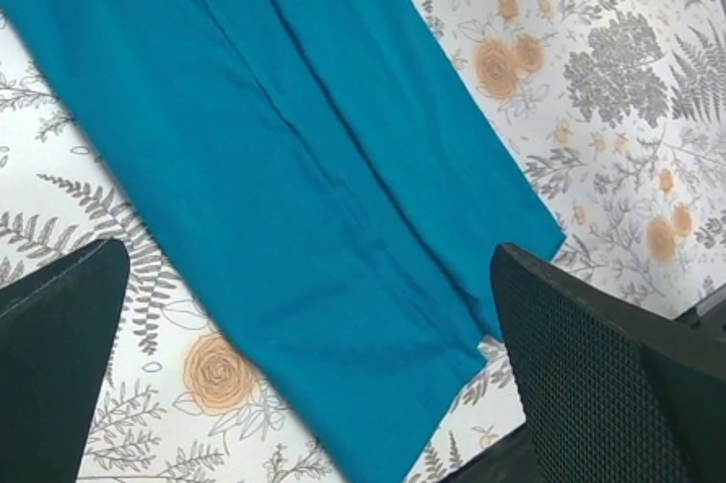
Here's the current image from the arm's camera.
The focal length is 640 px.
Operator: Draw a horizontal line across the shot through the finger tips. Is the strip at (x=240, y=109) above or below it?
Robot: above
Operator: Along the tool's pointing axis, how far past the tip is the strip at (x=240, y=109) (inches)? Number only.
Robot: 6.7
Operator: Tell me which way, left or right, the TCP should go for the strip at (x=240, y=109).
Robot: left
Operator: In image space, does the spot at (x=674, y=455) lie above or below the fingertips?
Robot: below
